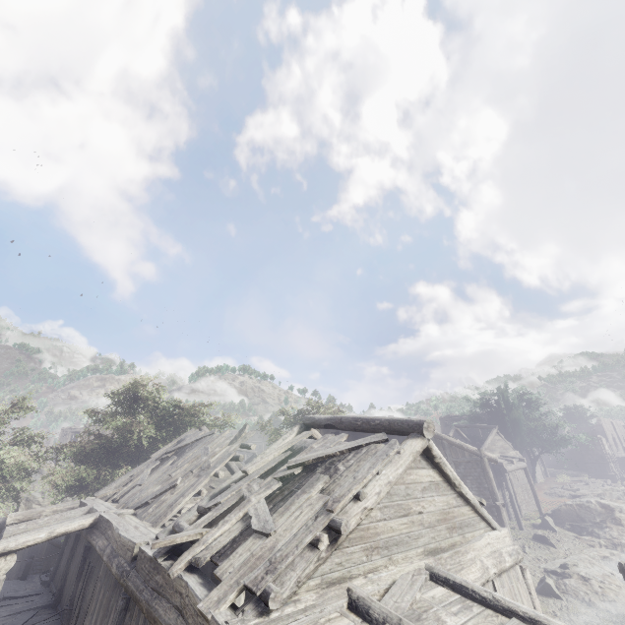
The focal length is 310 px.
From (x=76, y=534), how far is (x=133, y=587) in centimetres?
770

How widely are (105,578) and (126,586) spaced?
2.25 meters

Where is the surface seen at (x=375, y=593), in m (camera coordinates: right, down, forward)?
(1.09, 4.94, 5.39)

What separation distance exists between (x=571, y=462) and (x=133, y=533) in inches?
2977

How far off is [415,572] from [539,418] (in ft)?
147

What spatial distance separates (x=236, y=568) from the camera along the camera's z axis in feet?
16.1

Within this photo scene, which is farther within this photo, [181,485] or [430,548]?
[181,485]

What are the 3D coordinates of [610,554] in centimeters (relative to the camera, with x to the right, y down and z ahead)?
(2166, 1785, 2268)

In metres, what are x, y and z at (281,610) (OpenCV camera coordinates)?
(-0.44, 4.26, 4.38)

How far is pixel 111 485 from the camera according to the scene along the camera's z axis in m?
14.3

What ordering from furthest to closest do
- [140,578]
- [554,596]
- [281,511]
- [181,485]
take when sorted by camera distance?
[554,596], [181,485], [140,578], [281,511]

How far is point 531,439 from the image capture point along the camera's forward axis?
39394 mm

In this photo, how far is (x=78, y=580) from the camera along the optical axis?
9550 millimetres

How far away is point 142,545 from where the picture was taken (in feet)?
24.1

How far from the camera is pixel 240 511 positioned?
254 inches

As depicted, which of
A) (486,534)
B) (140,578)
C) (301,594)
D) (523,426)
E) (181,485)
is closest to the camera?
(301,594)

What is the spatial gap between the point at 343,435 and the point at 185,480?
6627 millimetres

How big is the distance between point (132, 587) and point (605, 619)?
23005mm

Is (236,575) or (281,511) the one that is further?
(281,511)

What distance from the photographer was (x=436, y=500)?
293 inches

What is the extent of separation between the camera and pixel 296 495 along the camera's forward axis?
6.27 metres

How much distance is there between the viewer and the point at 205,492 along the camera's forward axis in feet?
33.4

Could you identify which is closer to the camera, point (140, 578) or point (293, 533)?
point (293, 533)
